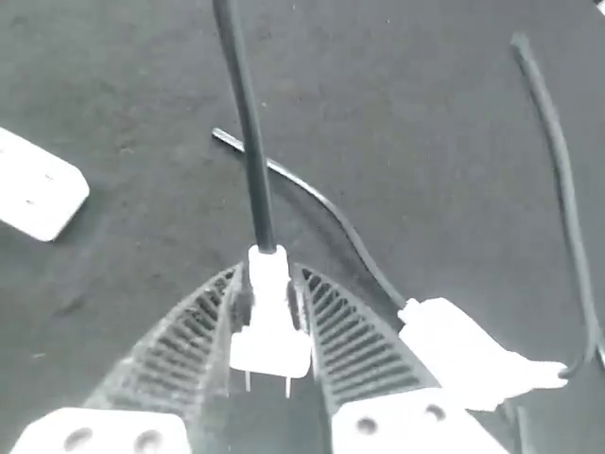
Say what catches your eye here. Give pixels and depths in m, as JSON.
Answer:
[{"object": "loose white outlet socket", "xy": [33, 195], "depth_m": 0.170}, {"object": "white two-prong plug", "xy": [268, 332], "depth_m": 0.121}]

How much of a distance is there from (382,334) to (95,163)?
0.511 ft

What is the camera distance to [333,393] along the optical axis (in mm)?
84

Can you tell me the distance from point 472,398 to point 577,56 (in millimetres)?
263

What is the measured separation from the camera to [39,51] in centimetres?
20.2

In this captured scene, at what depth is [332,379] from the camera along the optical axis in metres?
0.09

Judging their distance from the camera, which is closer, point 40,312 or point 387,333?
point 387,333

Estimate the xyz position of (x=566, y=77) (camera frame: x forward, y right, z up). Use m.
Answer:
(0.302, 0.189, 0.101)

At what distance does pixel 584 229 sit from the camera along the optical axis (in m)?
0.27

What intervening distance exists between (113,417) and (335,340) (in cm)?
4.7

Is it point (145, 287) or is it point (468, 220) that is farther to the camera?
point (468, 220)

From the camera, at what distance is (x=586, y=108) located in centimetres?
29.9

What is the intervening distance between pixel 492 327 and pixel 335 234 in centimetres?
9.7

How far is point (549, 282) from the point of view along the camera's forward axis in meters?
0.25

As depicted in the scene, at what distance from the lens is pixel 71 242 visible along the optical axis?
0.599 ft

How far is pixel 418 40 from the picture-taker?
271mm

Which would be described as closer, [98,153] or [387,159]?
[98,153]

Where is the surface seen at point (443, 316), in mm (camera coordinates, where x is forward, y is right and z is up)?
(202, 69, -45)
